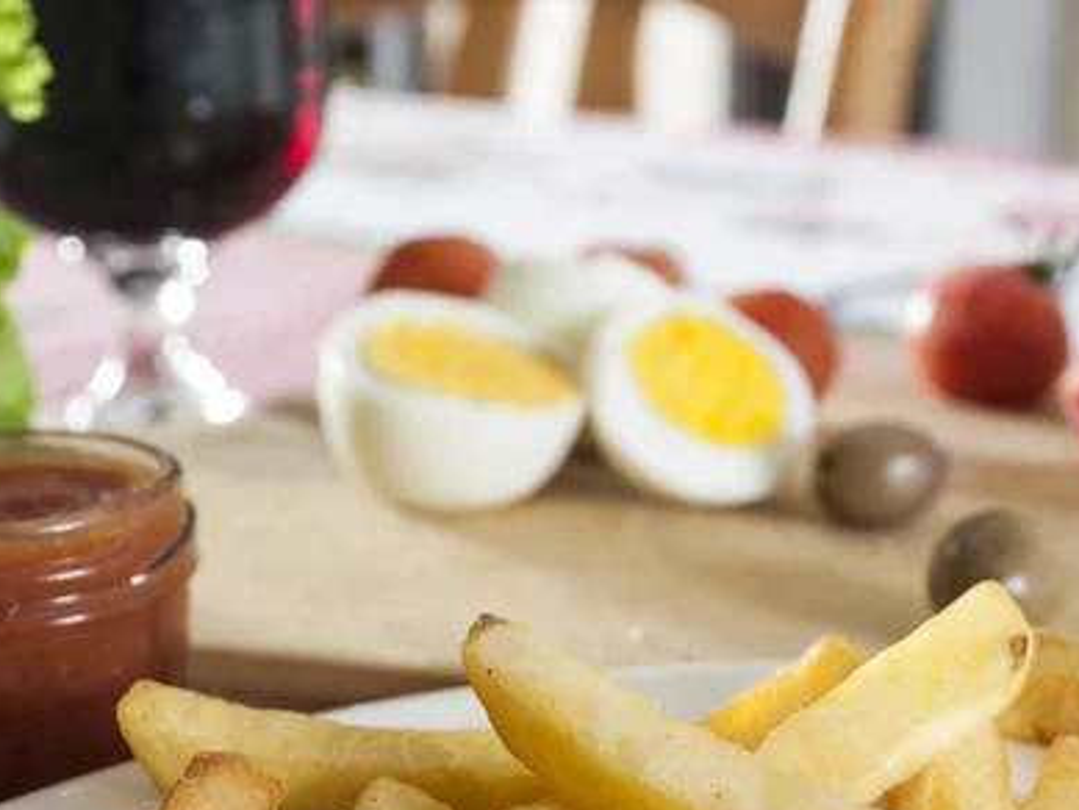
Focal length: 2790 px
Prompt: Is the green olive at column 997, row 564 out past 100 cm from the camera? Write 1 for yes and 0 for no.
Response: 0

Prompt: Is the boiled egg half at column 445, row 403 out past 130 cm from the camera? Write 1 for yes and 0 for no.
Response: 0

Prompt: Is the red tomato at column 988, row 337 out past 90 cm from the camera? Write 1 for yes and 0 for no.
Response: 0

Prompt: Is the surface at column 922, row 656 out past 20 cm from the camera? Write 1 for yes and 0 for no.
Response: 1

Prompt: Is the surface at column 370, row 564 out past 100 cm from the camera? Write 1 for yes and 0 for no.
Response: 0

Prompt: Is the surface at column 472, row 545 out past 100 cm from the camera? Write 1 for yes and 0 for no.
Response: 0

